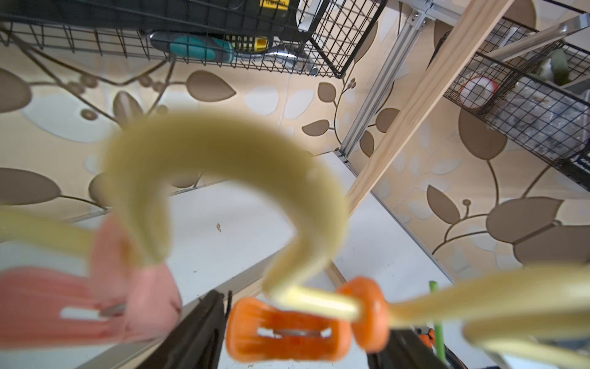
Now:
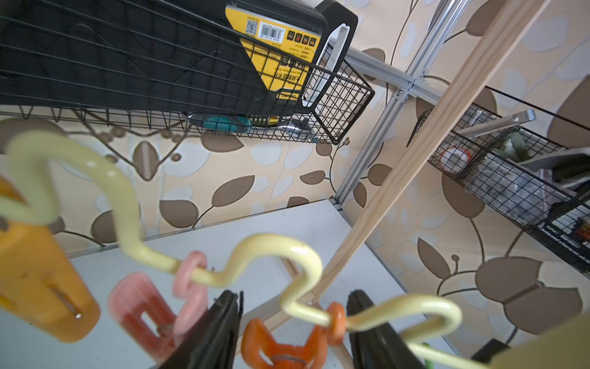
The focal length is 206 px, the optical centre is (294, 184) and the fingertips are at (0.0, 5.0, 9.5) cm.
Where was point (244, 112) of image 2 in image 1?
[220, 28]
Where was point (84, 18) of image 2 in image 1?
out of view
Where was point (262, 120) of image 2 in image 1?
[247, 45]
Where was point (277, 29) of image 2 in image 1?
out of view
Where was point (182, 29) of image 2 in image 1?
out of view
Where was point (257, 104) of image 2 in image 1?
[235, 16]
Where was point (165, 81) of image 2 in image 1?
out of view
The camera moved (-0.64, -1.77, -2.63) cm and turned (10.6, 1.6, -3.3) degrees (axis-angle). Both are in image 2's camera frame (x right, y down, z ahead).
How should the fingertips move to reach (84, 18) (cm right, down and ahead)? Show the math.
Match in image 1: out of view, so can't triangulate
Depth ≈ 10.9 cm
Right of the camera ≈ -11.2 cm
Down from the camera ≈ -8.2 cm
Offset = (right, down, depth) - fingertips = (-11.2, -8.2, 10.9) - (0.0, 5.0, 9.5) = (-11.2, -13.2, 1.4) cm
Between the fingers? no
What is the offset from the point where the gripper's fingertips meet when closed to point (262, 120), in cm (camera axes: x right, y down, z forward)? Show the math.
Match in image 1: (247, 45)
Lens distortion: small, but non-square pixels can throw off triangulation
Depth ≈ 21.7 cm
Right of the camera ≈ -3.4 cm
Down from the camera ≈ -6.3 cm
Offset = (right, down, depth) - fingertips = (-3.4, -6.3, 21.7) - (0.0, 5.0, 9.5) = (-3.4, -11.3, 12.2) cm
Between the fingers? no
